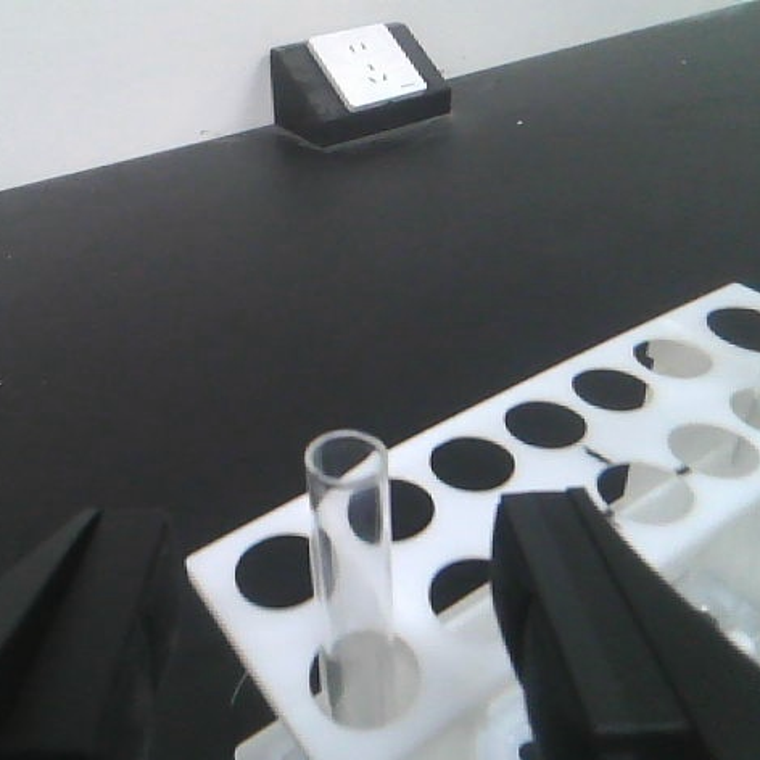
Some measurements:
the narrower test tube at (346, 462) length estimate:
2.4 inches
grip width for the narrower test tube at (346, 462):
0.6 inches
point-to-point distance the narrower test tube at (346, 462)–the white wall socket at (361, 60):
25.5 inches
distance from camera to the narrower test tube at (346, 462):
5.9 inches
